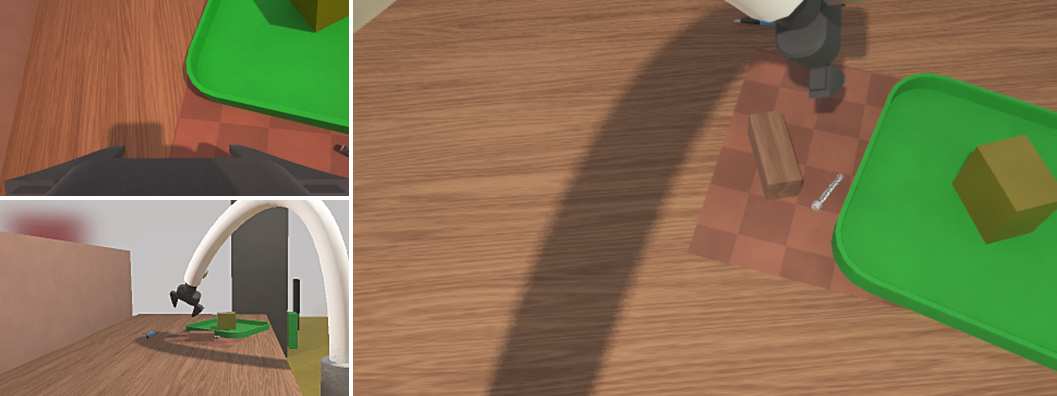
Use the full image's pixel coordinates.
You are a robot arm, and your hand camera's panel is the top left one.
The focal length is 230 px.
how far the spot at x=198, y=21 from the spot at x=292, y=73
1: 13.1cm 2: 25.4cm
=> 1: 13.1cm
Camera distance of the spot at x=196, y=64?
1: 25.8cm 2: 48.7cm 3: 13.7cm 4: 91.8cm
=> 1: 25.8cm
distance from camera to the spot at x=138, y=98?
1: 28.6cm 2: 53.8cm
=> 1: 28.6cm
